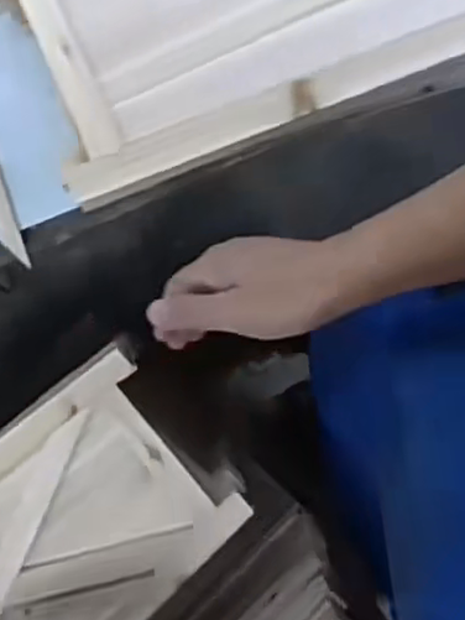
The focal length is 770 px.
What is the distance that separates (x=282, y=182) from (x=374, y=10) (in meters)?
0.689

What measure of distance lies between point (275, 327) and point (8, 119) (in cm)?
40.8

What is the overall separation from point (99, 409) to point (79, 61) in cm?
36.2

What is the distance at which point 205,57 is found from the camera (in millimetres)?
574

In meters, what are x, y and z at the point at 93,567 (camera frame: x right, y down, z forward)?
(-0.140, 0.247, 0.805)

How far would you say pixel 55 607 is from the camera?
80.3 cm

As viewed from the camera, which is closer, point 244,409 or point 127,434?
point 127,434

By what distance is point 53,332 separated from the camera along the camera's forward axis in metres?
1.435

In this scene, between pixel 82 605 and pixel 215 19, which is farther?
pixel 82 605

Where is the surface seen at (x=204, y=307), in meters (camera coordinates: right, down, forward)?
(-0.019, -0.004, 0.519)

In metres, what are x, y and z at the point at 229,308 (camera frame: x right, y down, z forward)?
(-0.003, -0.003, 0.513)

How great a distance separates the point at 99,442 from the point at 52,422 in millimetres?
52

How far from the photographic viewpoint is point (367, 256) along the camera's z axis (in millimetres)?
475

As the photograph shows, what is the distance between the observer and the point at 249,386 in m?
1.469

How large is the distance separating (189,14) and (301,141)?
68.3 centimetres

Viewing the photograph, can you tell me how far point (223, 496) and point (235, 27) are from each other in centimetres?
46.2

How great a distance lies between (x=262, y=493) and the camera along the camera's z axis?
1.019 meters

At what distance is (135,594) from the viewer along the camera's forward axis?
81.3 cm

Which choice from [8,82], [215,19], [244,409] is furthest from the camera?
[244,409]

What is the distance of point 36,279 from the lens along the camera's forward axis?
1.390 meters

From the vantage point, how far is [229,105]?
57.6 centimetres

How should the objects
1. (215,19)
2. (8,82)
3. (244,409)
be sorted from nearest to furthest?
(215,19) < (8,82) < (244,409)

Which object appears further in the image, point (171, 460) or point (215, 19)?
point (171, 460)
